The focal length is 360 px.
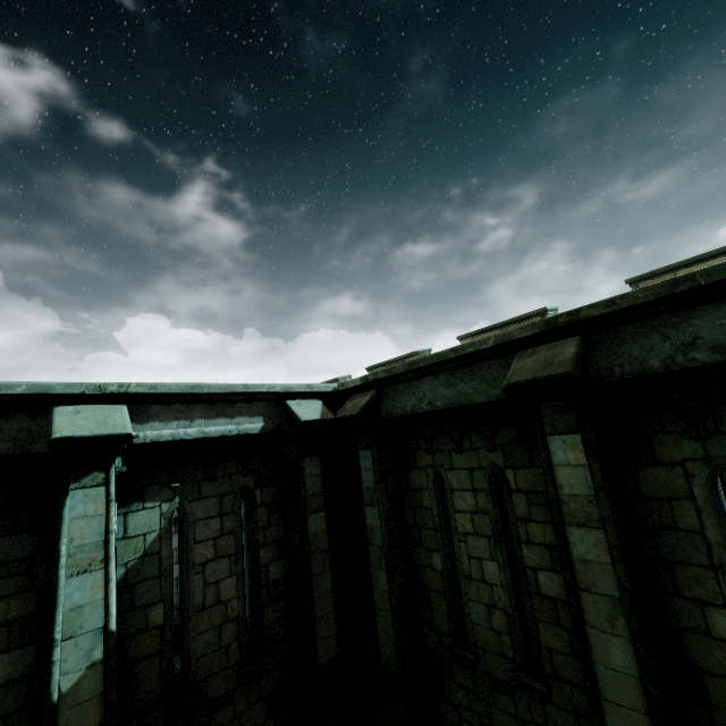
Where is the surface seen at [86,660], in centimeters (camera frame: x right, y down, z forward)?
(-301, 324, 395)

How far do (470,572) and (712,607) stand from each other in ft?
8.49

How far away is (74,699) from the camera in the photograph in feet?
12.6

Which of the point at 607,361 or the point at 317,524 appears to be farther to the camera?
the point at 317,524

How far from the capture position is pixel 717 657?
3221 millimetres

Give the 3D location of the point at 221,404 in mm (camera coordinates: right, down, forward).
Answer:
(-2237, 656, 5750)

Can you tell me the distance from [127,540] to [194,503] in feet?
2.92

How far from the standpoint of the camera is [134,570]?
4758 millimetres

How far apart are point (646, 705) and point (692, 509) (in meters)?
1.76

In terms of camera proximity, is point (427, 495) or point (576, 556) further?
point (427, 495)

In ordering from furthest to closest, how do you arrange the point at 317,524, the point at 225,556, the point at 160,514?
the point at 317,524, the point at 225,556, the point at 160,514

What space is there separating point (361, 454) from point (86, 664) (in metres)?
4.15

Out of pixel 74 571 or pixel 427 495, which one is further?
pixel 427 495

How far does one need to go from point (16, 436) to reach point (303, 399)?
379 cm

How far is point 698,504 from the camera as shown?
3.36 m

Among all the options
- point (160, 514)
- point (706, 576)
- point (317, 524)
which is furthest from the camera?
point (317, 524)

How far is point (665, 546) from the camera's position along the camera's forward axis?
352 cm

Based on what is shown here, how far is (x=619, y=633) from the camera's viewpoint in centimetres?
339

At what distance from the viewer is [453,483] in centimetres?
539

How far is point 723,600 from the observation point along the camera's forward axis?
10.5ft

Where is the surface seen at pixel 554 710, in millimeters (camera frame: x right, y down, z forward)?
(2219, 4037, 4215)

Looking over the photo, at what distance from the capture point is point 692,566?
3369mm

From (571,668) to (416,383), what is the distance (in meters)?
3.83
